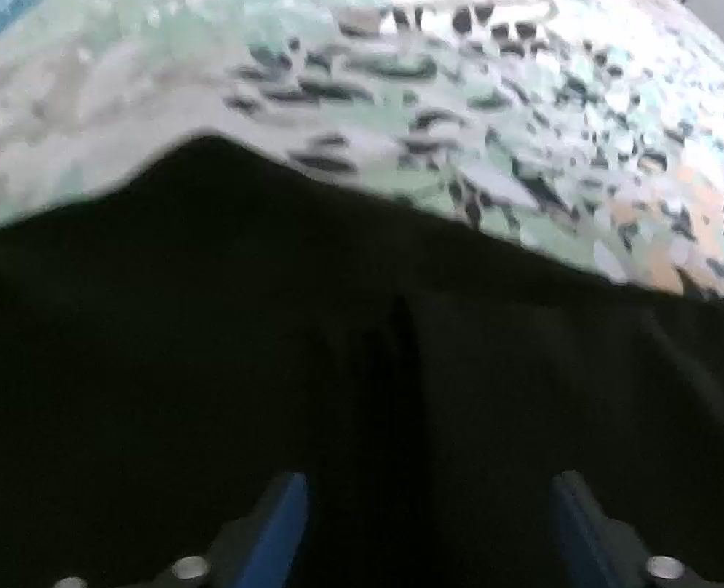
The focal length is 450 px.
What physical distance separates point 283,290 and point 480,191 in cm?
14.1

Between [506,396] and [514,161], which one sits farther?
[514,161]

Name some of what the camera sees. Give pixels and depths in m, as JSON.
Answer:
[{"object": "patterned sheet", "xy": [504, 120], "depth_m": 0.317}]

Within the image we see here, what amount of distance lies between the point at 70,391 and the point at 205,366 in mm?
58

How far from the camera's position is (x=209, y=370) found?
0.16 metres

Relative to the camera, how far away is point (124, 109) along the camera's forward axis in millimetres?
270

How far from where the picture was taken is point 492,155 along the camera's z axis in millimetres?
283

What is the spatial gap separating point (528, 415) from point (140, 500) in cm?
15.0

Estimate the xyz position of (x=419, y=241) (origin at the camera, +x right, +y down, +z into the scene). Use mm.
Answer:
(25, -24, 201)

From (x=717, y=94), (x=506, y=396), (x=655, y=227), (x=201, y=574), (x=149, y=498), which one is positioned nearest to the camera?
(x=201, y=574)

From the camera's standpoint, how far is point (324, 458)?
5.72 inches

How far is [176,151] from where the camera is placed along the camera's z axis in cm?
19.6

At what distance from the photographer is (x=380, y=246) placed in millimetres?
196

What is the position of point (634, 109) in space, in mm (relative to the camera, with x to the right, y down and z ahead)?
(271, -205, 378)

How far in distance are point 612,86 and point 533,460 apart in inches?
16.87

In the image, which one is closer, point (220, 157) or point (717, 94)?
point (220, 157)

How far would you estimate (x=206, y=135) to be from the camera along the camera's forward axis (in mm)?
199

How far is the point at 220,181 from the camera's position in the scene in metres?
0.19
